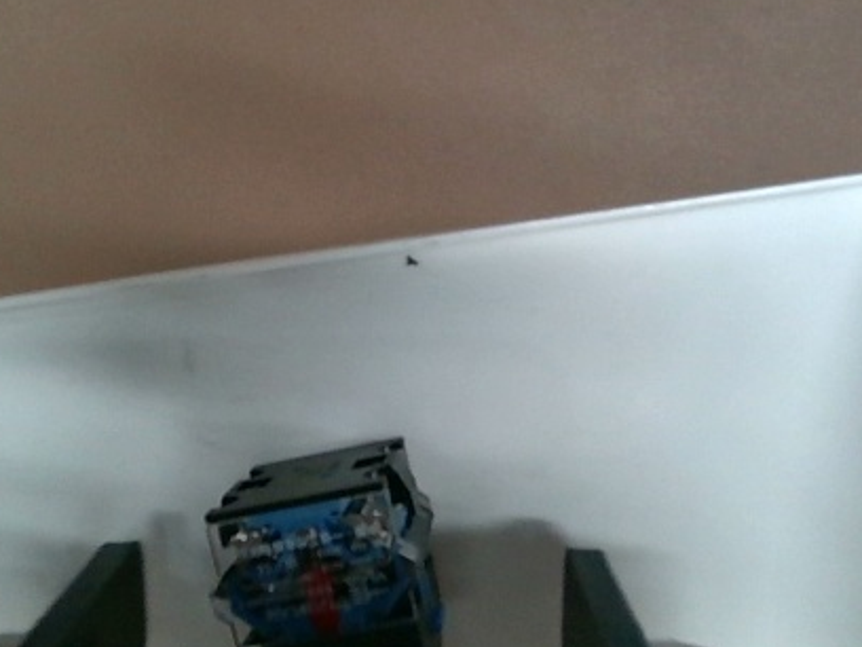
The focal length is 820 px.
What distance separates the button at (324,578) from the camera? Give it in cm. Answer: 14.5
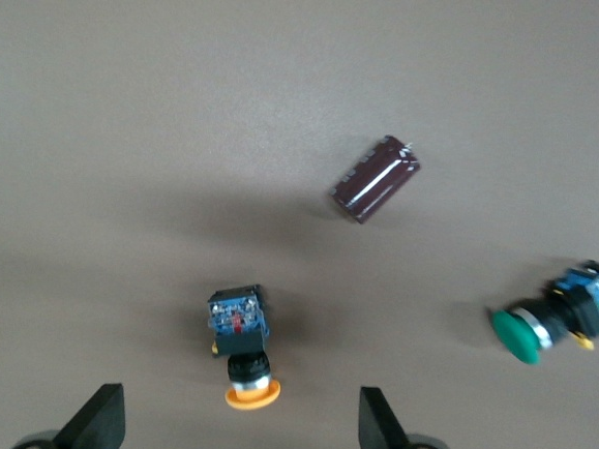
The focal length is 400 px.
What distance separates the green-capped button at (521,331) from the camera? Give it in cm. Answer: 25.4
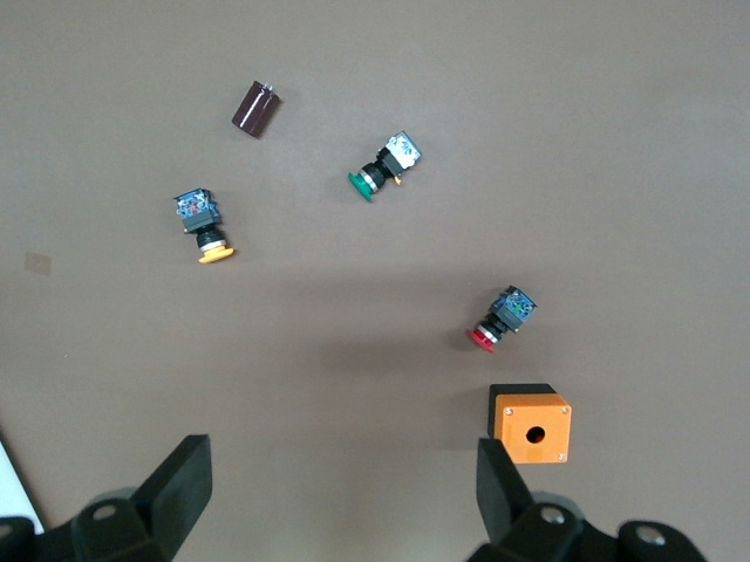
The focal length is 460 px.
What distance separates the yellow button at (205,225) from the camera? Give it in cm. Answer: 49.7
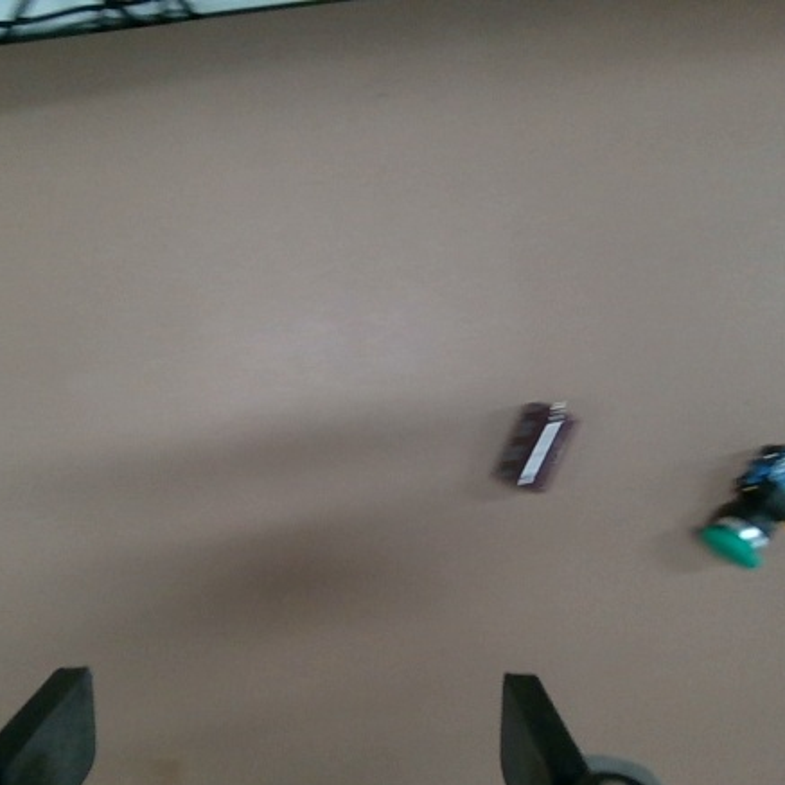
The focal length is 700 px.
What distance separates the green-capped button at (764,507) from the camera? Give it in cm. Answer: 43.4
